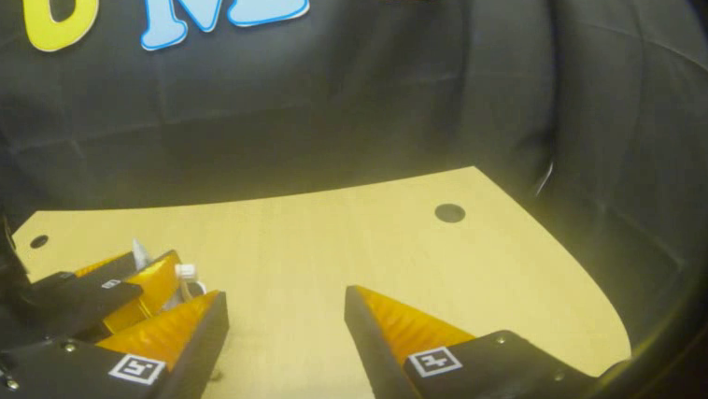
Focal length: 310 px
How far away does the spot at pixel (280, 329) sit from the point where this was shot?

Its depth is about 31.6cm.

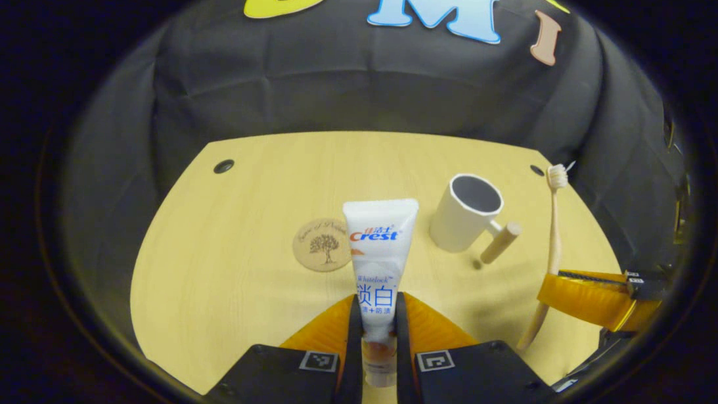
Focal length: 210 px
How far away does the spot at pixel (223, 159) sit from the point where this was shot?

Its depth is about 50.1cm.

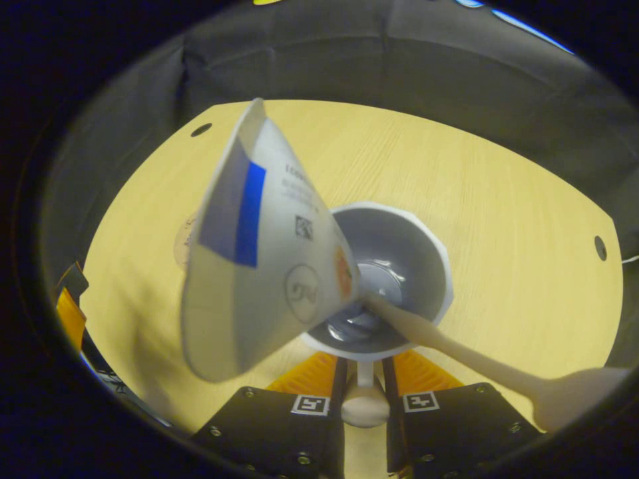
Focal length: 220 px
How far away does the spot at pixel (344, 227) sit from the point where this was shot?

Its depth is about 12.1cm.

